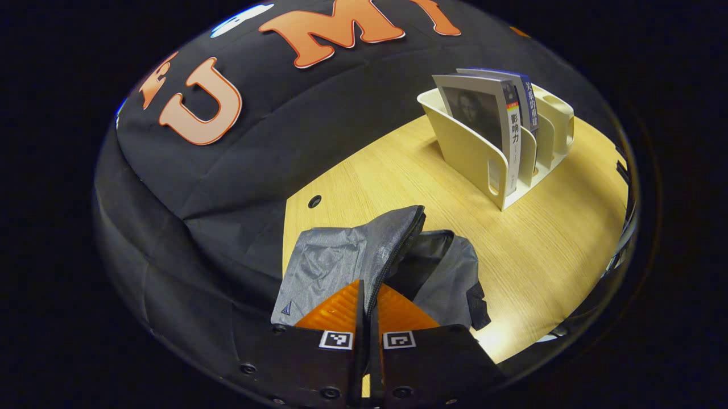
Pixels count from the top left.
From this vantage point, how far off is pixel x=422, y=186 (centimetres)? roughly 39.6 centimetres
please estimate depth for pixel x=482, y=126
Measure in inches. roughly 8.6 inches
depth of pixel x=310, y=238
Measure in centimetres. roughly 41.1 centimetres
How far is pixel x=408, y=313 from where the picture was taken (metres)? roughly 0.085 metres
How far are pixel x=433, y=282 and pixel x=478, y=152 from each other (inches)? roughly 9.0 inches
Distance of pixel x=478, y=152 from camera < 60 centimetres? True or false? true
